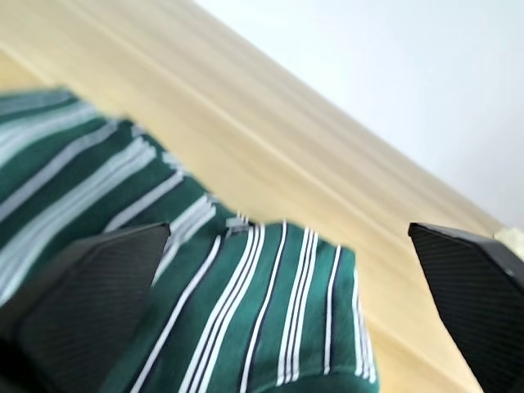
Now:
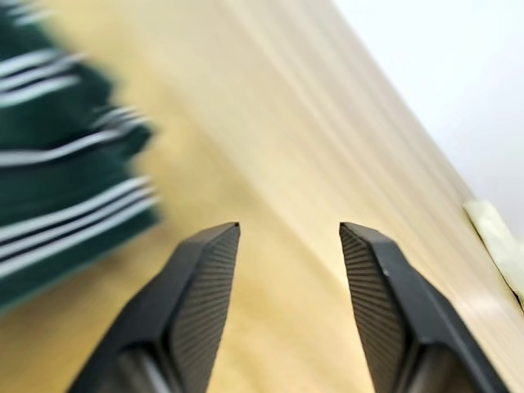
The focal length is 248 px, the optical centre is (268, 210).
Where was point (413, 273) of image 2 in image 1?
on the gripper
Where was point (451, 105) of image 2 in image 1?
[451, 151]
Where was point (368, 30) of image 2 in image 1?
[359, 110]
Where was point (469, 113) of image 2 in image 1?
[470, 154]
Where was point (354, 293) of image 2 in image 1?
on the gripper
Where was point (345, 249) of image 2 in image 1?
on the gripper
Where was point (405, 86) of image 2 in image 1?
[404, 145]
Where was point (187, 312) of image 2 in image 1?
on the gripper
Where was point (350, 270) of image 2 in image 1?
on the gripper
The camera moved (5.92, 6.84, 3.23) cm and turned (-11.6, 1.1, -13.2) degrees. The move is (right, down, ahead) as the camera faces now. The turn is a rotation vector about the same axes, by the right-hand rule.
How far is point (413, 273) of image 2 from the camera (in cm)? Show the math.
In image 1: it moves with the camera, so can't triangulate
Depth ≈ 6.4 cm
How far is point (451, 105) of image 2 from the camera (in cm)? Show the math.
In image 1: (451, 151)
Lens distortion: small
Corrected for the turn = (451, 151) rotated by (11.6, -1.1, 13.2) degrees = (468, 142)
Shift in y = 142 − 105 = 37 px
Pixels from centre = 142 − 210 = -68 px
Depth = (focal length × move down − pixels from centre × move ahead) ÷ shift = (248 × 6.84 − (-68) × 3.23) ÷ 37 = (1696.32 − (-219.64)) ÷ 37 = 1915.96 ÷ 37 = 51.8 cm
